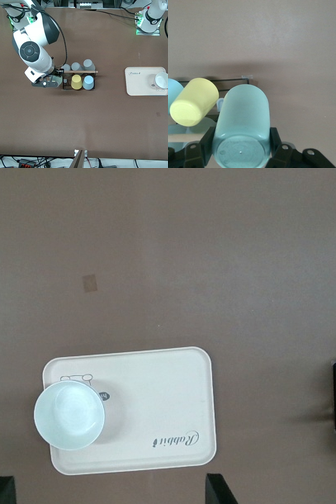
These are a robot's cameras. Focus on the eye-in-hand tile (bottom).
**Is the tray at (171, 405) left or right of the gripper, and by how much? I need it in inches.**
Right: 3.2 in.

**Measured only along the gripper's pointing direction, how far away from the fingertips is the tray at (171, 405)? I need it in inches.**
Roughly 16.6 in.

